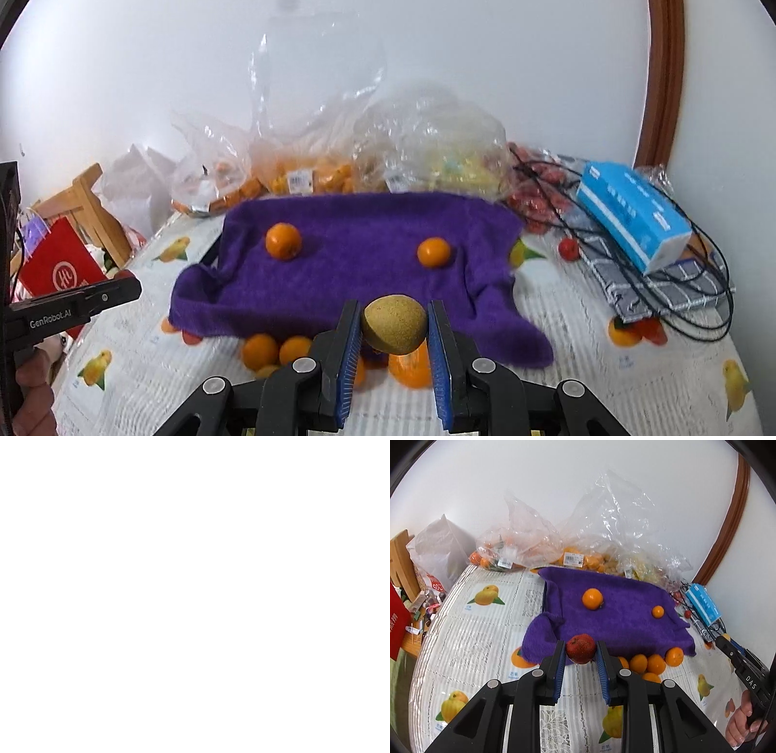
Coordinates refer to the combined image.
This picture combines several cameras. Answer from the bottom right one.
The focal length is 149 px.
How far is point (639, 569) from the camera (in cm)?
38.5
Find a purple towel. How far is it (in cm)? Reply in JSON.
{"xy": [614, 622], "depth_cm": 30.0}
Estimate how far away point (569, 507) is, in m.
0.374
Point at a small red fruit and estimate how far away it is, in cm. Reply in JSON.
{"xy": [580, 648], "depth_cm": 10.7}
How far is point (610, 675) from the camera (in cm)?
7.5
